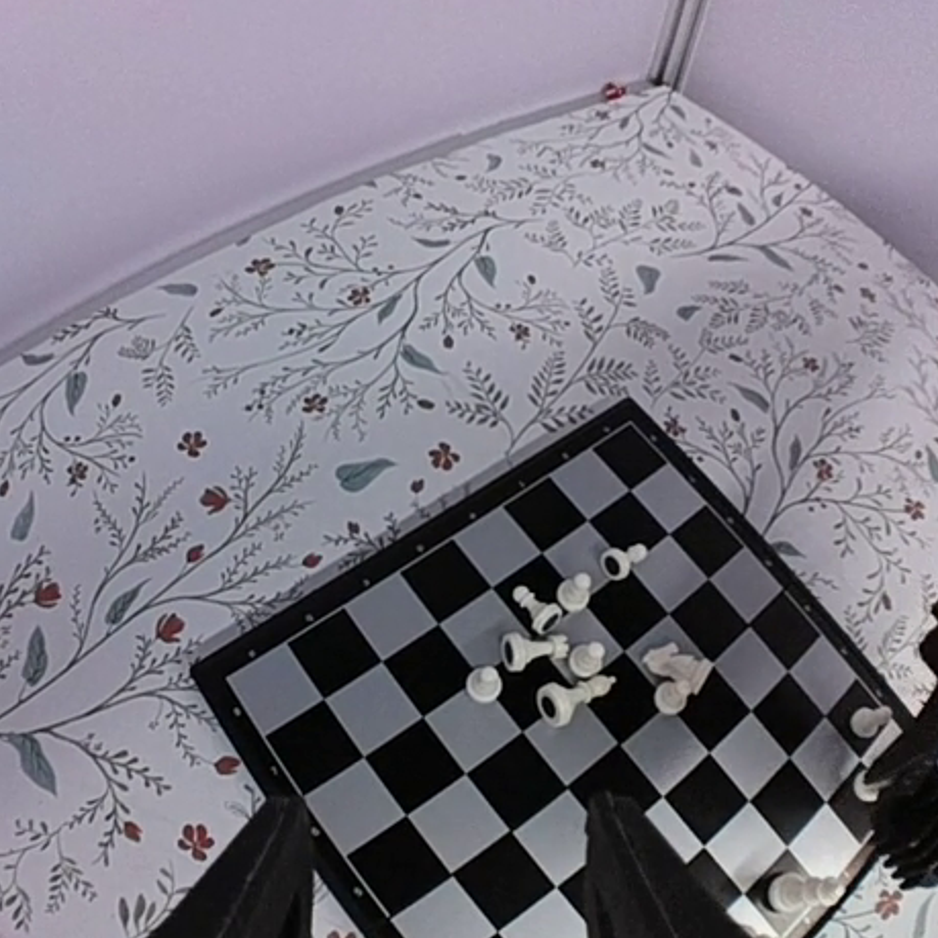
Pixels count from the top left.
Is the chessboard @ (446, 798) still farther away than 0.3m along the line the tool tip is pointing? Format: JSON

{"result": false}

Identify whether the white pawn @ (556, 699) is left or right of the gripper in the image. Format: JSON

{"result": "right"}

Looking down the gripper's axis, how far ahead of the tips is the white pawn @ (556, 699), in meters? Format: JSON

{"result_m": 0.154}

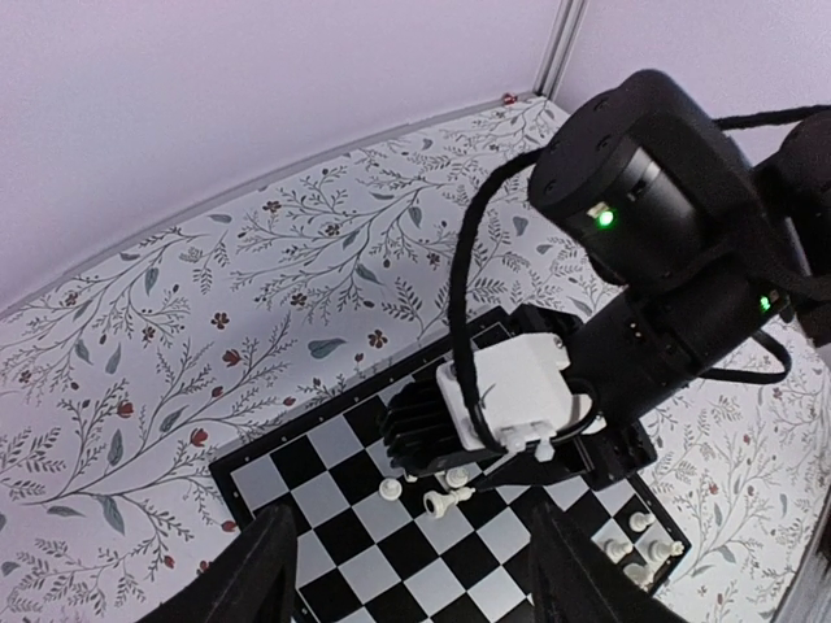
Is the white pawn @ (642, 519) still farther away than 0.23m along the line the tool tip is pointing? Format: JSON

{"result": false}

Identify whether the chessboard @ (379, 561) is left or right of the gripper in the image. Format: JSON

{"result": "left"}

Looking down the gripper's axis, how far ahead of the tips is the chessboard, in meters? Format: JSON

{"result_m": 0.104}

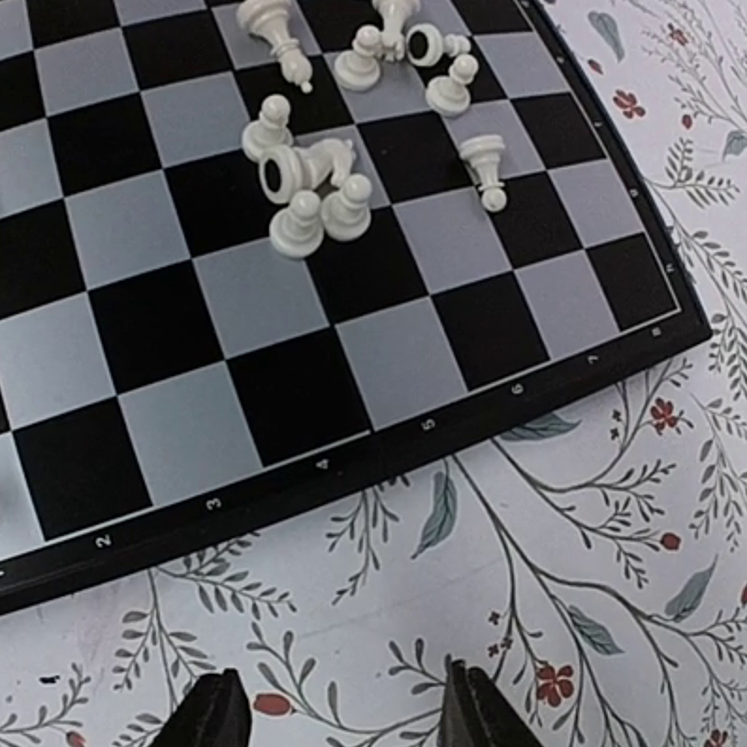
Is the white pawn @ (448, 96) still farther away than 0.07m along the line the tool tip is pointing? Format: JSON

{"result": true}

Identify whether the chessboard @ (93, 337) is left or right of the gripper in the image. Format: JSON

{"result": "left"}

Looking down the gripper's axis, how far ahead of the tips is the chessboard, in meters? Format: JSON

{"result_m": 0.096}

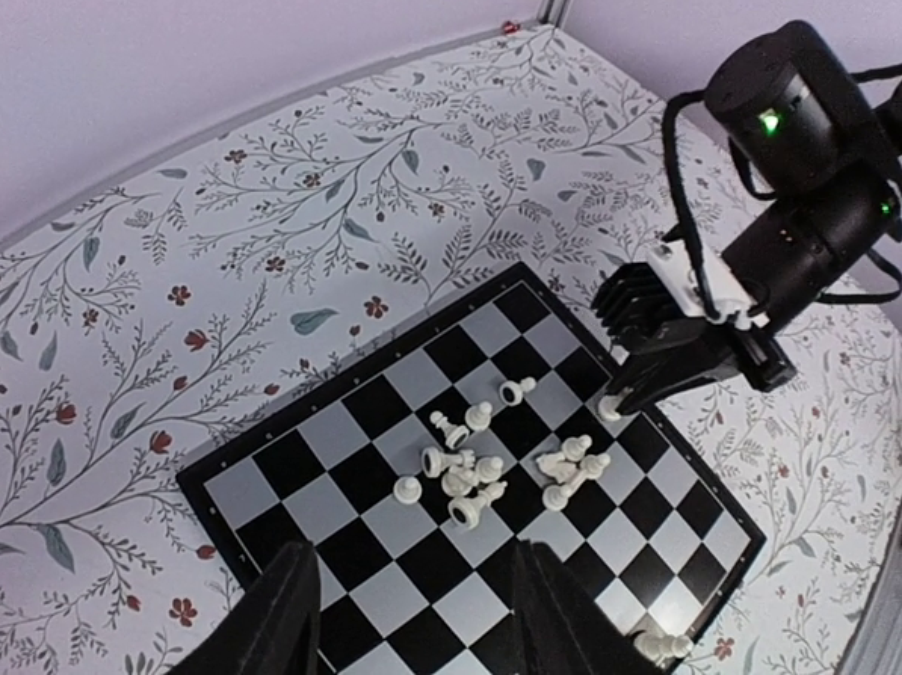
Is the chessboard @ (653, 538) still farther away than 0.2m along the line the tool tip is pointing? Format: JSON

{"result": false}

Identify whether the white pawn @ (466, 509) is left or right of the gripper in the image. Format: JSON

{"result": "right"}

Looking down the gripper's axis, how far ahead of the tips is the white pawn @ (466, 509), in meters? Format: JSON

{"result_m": 0.126}

